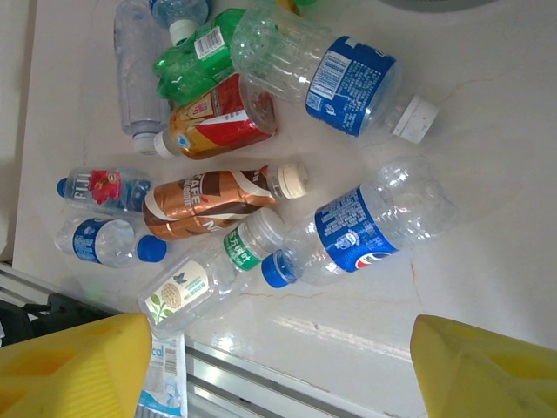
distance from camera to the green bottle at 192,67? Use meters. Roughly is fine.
0.33

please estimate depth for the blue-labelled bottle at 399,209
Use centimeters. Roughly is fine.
22

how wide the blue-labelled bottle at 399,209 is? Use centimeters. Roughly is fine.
5

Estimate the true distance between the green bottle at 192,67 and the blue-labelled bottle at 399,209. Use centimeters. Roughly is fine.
23

